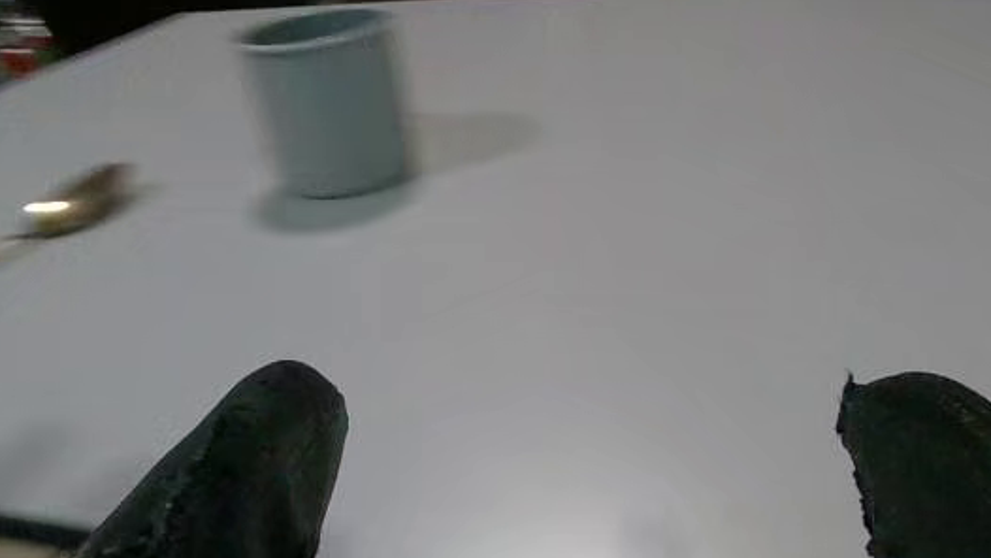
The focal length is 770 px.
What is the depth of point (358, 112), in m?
0.364
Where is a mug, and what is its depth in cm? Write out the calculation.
Pixel: (330, 98)
Edge pixels: (263, 117), (399, 87)
Span in pixels = sqrt((399 - 263)^2 + (117 - 87)^2) = 139 px
Physical span: about 6.6 cm
Distance from the camera = focal length * physical span / span in pixels = 770 * 6.6 / 139 = 36.6 cm
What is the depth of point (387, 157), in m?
0.374
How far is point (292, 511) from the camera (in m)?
0.081
